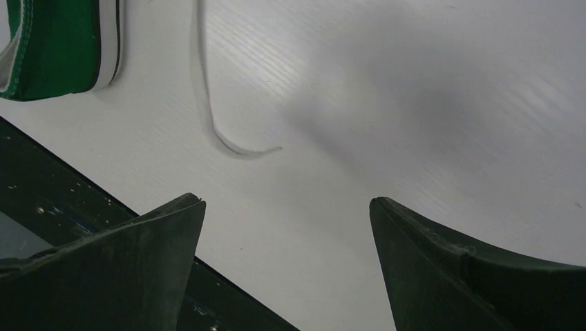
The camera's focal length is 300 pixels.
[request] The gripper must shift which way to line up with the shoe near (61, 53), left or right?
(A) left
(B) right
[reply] A
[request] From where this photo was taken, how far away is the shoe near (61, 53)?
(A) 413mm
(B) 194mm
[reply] B
